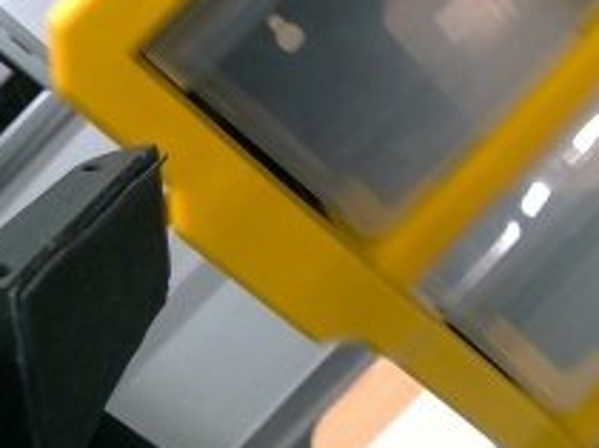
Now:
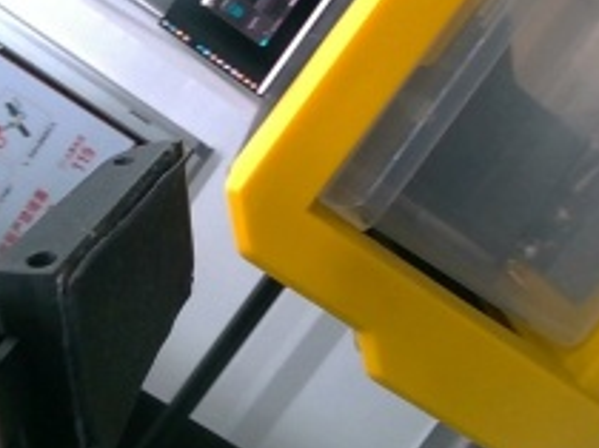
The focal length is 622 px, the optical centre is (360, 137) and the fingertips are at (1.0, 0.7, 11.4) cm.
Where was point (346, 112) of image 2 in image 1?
out of view
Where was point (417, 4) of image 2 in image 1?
out of view
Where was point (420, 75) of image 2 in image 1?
out of view
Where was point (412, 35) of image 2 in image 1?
out of view
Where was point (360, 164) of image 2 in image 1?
[187, 30]
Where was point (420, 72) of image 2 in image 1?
out of view
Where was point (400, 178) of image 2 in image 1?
[219, 51]
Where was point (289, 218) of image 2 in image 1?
[110, 62]
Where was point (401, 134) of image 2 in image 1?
[227, 9]
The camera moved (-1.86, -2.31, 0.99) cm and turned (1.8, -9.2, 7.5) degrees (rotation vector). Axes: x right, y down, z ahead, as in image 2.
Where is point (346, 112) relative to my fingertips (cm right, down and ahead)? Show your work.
Match in image 1: out of view, so can't triangulate
Depth ≈ 13.0 cm
Right of the camera = (x - centre x) * depth / focal length = (346 - 360) * 13.0 / 622 = -0.3 cm
Down from the camera = (y - centre y) * depth / focal length = (112 - 137) * 13.0 / 622 = -0.5 cm
Offset = (right, down, depth) - fingertips = (-0.3, -0.5, 13.0) - (1.0, 0.7, 11.4) = (-1.3, -1.2, 1.6) cm
Between the fingers? no
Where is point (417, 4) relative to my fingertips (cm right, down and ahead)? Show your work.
Match in image 1: out of view, so can't triangulate
Depth ≈ 12.8 cm
Right of the camera = (x - centre x) * depth / focal length = (417 - 360) * 12.8 / 622 = 1.2 cm
Down from the camera = (y - centre y) * depth / focal length = (4 - 137) * 12.8 / 622 = -2.7 cm
Offset = (right, down, depth) - fingertips = (1.2, -2.7, 12.8) - (1.0, 0.7, 11.4) = (0.2, -3.4, 1.4) cm
Between the fingers? no
